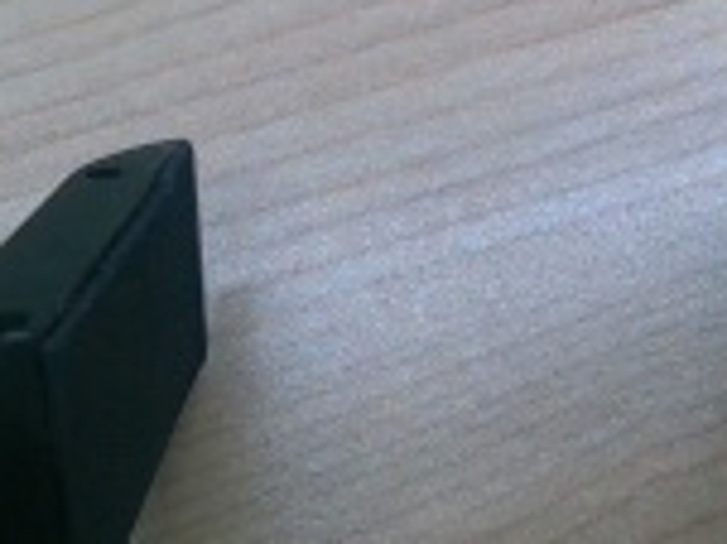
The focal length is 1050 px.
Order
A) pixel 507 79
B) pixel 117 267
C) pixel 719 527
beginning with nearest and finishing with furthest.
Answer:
pixel 117 267, pixel 719 527, pixel 507 79

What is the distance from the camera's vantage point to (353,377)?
0.11m

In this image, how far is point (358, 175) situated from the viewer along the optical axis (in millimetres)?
120

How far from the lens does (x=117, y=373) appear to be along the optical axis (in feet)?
0.25

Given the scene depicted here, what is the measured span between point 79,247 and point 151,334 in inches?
0.40

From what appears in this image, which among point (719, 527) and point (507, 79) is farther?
point (507, 79)

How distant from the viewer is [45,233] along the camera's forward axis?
7.7 centimetres

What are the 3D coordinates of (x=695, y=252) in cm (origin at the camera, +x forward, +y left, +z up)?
(11.5, -3.7, 0.2)

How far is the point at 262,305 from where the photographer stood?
114 mm

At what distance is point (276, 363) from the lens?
0.367ft

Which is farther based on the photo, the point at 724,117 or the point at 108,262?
the point at 724,117

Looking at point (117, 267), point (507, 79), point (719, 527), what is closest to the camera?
point (117, 267)

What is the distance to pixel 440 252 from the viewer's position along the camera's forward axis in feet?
0.38

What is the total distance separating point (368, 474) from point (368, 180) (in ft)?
0.11

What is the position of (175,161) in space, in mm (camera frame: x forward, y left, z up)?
(88, 16, 9)

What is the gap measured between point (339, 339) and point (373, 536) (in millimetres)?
20

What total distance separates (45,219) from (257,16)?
0.06 meters

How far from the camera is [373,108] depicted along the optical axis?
0.12 m

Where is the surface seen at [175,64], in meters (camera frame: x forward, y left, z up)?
(0.126, 0.023, 0.025)

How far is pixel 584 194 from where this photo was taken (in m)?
0.12

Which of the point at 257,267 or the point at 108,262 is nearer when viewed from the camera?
the point at 108,262
